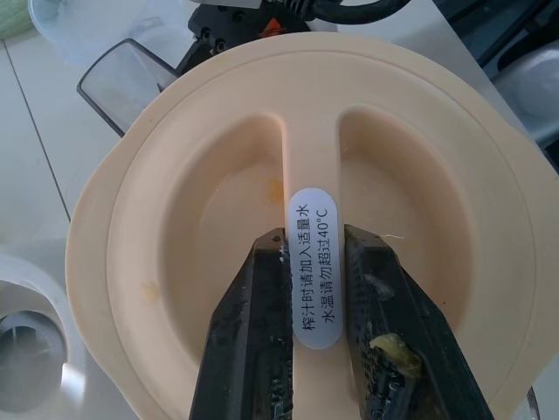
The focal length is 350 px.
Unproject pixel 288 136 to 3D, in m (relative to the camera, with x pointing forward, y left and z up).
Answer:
(0.106, -0.003, 0.023)

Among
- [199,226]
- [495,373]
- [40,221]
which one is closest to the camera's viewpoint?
[495,373]

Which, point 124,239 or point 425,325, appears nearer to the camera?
point 425,325

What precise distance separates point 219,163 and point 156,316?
0.05m

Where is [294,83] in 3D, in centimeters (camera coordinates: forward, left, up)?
(11.3, -0.6, 4.1)

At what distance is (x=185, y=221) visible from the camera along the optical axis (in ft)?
0.38

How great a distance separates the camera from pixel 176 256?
0.11m

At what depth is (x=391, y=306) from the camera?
6.4 centimetres

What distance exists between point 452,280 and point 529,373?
29 mm

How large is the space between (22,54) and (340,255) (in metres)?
0.39

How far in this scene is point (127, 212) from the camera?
109 millimetres

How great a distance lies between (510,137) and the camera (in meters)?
0.11

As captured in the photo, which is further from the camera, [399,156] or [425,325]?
[399,156]

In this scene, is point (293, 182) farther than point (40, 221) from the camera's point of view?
No

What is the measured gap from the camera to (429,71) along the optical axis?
11.4cm

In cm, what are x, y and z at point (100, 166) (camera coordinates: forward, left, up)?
(11.3, 5.8, 1.4)

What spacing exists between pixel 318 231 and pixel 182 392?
0.06 metres

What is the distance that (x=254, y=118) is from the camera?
11.1 centimetres

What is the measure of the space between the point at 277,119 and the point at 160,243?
0.05m

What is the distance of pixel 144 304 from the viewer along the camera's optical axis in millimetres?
101

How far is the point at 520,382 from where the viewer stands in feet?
0.30

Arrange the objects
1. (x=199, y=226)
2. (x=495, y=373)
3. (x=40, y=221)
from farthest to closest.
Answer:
(x=40, y=221) > (x=199, y=226) > (x=495, y=373)

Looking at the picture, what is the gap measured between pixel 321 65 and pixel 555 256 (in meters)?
0.09
